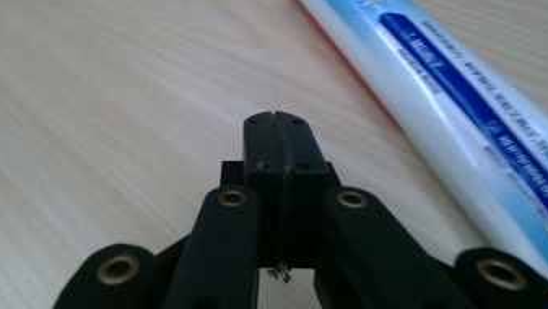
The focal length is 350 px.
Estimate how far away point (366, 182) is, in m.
0.143
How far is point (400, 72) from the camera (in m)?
0.140
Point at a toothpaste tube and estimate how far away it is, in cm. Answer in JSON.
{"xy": [501, 155], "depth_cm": 11.8}
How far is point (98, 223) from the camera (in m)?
0.145
